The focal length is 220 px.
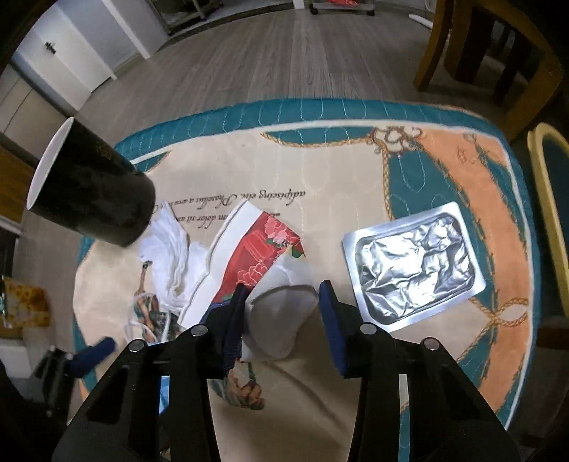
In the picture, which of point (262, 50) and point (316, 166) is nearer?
point (316, 166)

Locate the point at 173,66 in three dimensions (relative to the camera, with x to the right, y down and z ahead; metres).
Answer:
(-0.569, -0.854, 0.750)

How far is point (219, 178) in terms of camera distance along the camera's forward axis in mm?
171

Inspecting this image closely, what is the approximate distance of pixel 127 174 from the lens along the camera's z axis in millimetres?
147

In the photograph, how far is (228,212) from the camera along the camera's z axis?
0.529 ft

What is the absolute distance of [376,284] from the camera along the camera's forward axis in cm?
12.7

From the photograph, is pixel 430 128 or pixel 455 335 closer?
pixel 455 335

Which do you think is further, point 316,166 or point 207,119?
point 207,119

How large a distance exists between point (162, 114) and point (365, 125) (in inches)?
29.56

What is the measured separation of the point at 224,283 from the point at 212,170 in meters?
0.099

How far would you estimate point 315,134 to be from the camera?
16.4cm

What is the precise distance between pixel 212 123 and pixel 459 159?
0.229 metres

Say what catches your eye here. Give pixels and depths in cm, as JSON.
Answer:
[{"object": "crushed red-and-white paper cup", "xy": [249, 256], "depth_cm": 13.0}, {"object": "crumpled foil tray", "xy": [414, 263], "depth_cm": 12.0}, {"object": "patterned cloth", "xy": [320, 170], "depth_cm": 15.6}]

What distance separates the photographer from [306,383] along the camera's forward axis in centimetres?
11.8

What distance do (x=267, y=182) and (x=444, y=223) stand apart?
134mm

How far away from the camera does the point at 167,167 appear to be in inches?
7.34

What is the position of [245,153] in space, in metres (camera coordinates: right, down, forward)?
(-0.033, -0.068, 0.172)

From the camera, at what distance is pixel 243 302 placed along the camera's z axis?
0.107 m
